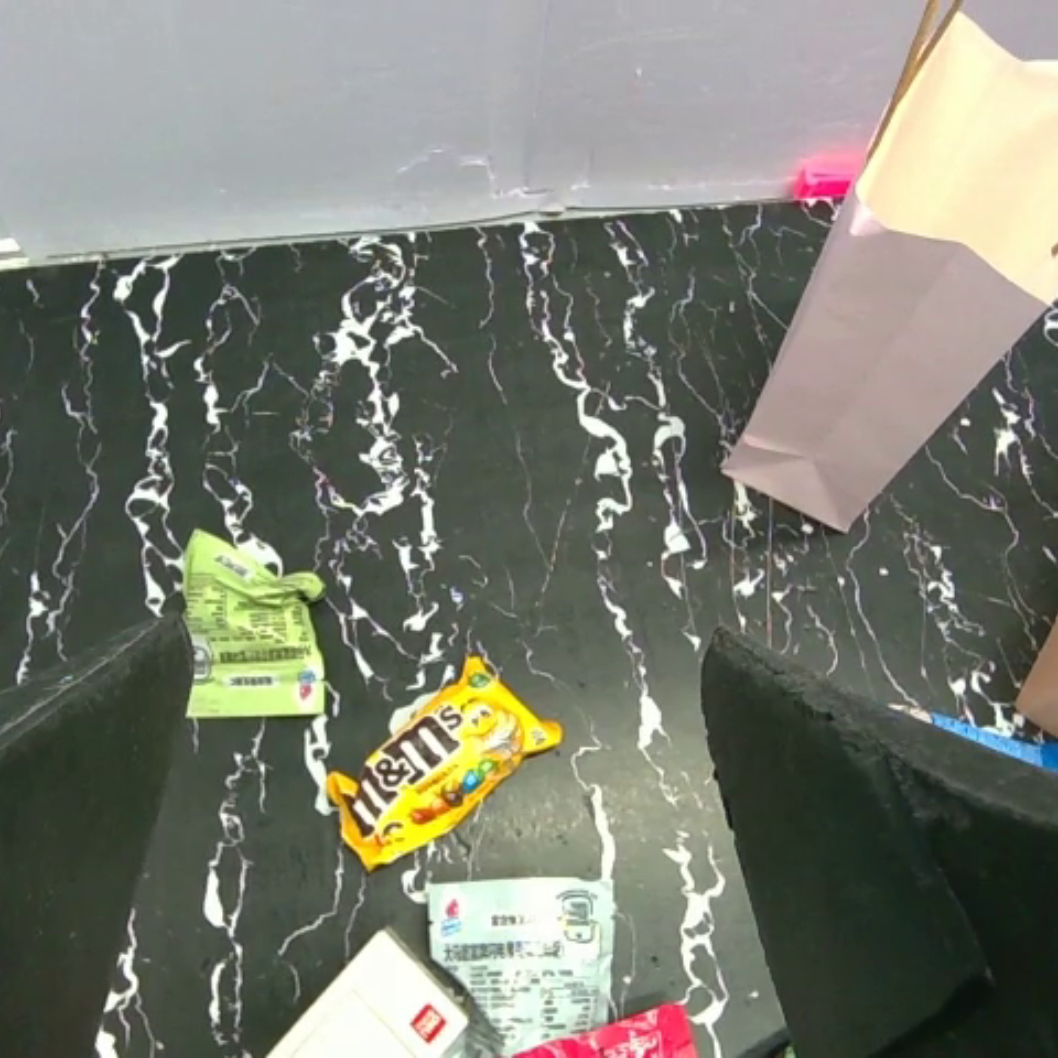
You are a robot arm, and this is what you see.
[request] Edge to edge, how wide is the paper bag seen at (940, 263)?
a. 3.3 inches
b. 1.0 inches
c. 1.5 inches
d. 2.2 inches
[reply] a
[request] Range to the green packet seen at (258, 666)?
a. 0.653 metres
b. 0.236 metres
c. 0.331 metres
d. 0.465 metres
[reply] d
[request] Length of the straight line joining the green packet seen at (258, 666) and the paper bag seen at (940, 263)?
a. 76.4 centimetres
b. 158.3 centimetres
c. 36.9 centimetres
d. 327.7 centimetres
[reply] c
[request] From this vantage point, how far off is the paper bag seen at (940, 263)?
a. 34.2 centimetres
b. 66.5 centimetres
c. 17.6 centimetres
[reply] a
